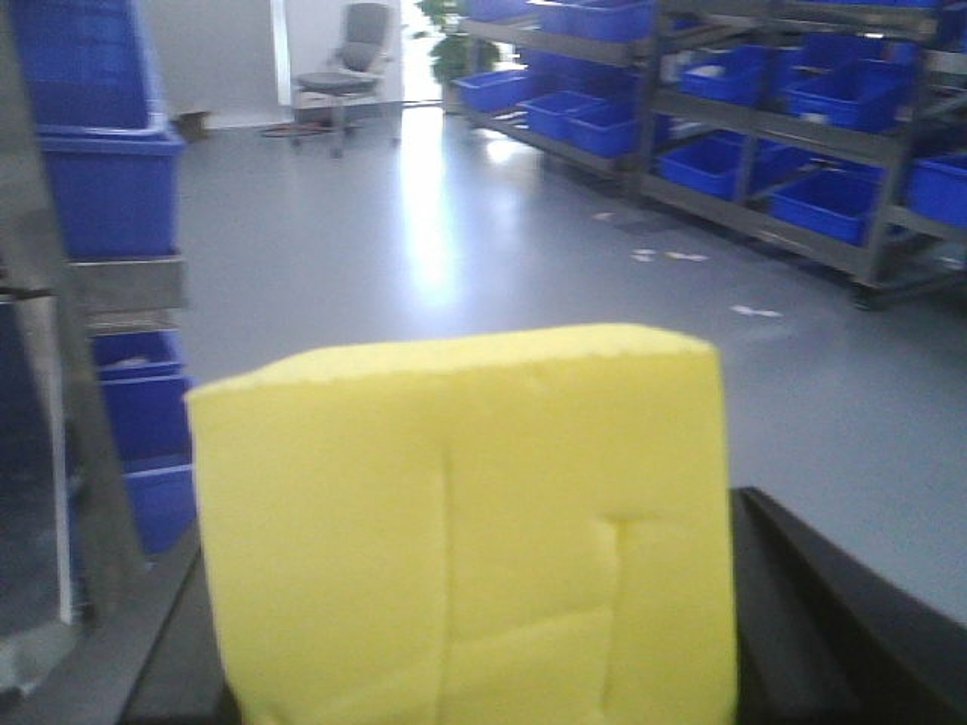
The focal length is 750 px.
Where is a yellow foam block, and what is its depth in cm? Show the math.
Position in the image: (461, 529)
Opposite edges: (203, 546), (730, 521)
Size in the image = √((730 - 203)² + (546 - 521)²) = 528 px
Real size ≈ 5.8 cm
Depth = focal length × real size / size in the image = 750 × 5.8 / 528 = 8.2 cm
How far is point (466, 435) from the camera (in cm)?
7.9
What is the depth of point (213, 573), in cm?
8.0
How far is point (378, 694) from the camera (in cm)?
8.0
